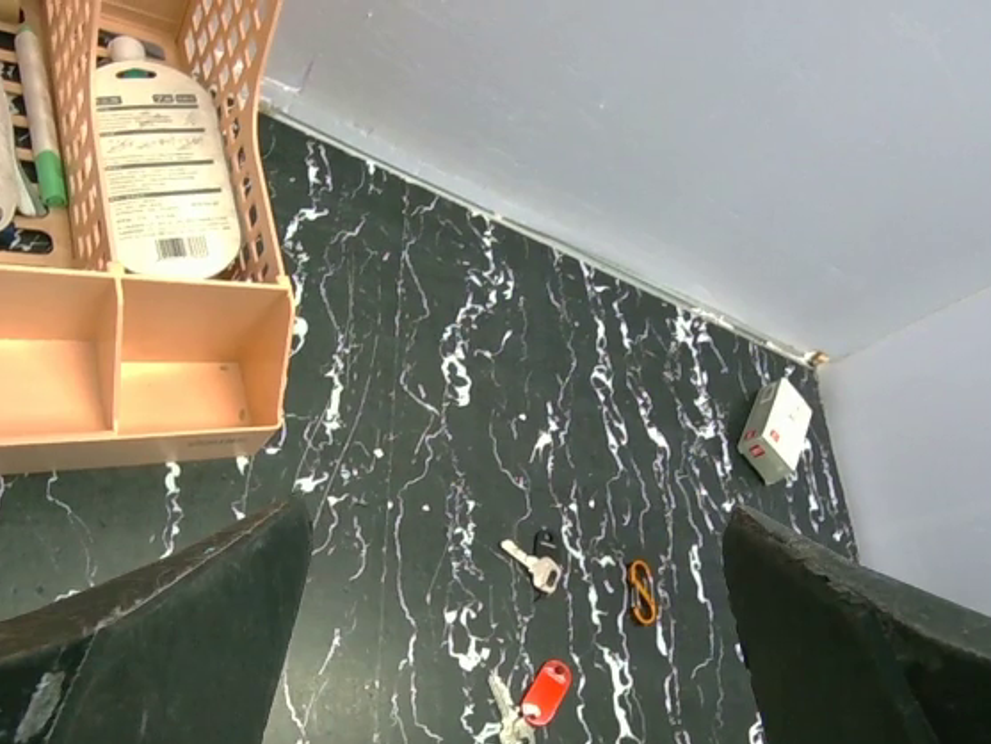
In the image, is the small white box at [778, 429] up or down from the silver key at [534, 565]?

up

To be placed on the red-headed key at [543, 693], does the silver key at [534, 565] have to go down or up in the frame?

down

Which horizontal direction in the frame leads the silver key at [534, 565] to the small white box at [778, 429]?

right

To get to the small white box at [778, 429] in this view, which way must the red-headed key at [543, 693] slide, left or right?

right

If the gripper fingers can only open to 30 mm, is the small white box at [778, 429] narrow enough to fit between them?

nope

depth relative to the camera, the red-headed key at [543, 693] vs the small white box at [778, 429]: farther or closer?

closer

